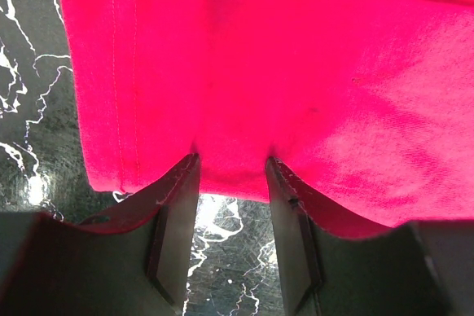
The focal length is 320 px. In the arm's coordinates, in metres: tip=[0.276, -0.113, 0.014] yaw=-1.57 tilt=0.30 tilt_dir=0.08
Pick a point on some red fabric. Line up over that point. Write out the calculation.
Red fabric: at (331, 49)
Going straight down, the gripper lands at: (233, 162)
Offset right in the picture ≈ 0.037 m
Offset up in the picture ≈ 0.056 m
Picture right, in the arm's axes = (cos(yaw), sin(yaw)) = (cos(-1.57), sin(-1.57)) = (0.001, -1.000)
Picture up, in the arm's axes = (-sin(yaw), cos(yaw)) = (1.000, 0.001)
Move = offset right × picture right + offset up × picture up = 0.037 × (0.001, -1.000) + 0.056 × (1.000, 0.001) = (0.056, -0.037) m
Target = tip + move = (0.276, -0.113) + (0.056, -0.037) = (0.332, -0.150) m
Length of the move = √(0.056² + (-0.037)²) = 0.067 m
Already lined up (within 0.02 m)? 0.067 ≥ 0.02, so no
